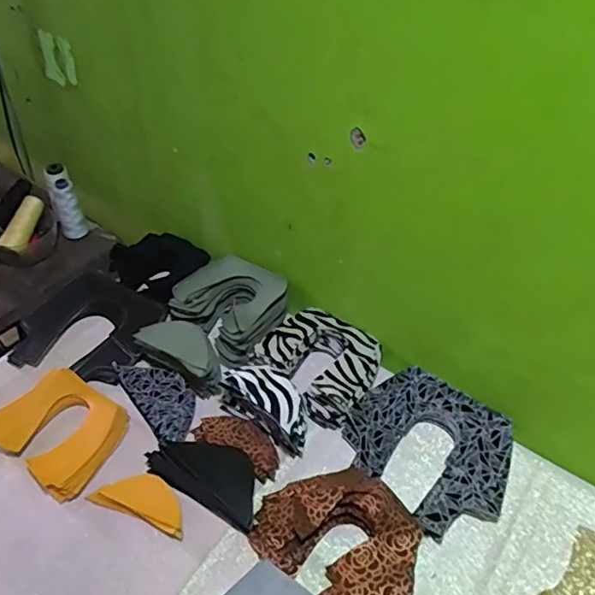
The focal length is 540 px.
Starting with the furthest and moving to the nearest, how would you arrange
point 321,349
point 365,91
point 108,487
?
1. point 321,349
2. point 108,487
3. point 365,91

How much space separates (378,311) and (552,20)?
41.4 cm

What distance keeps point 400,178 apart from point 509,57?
0.560 feet

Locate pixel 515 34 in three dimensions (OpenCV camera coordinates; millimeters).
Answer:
(190, -230, 475)

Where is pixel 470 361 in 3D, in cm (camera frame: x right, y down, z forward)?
(22.7, 8.3, 72.1)

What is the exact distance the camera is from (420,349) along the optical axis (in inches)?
30.00

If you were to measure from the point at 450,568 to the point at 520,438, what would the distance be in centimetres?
20.0

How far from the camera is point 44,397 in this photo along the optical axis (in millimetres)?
727

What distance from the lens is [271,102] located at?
2.220 ft

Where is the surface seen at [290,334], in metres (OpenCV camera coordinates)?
(-0.011, 0.053, 0.781)

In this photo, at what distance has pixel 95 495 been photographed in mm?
649

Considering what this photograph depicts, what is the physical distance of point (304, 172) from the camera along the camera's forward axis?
0.69 m

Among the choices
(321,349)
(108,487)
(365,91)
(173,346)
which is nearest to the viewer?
(365,91)

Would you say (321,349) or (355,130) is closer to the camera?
(355,130)

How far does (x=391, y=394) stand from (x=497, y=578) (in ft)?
0.78

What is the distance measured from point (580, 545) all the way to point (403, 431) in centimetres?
22.7

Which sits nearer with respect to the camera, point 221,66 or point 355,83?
point 355,83

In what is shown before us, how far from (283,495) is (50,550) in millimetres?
270

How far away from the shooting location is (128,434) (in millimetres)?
713

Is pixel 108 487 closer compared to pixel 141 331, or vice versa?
pixel 108 487

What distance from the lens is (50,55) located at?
0.94 m

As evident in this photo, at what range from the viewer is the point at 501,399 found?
71.8cm

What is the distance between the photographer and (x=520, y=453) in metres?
0.72
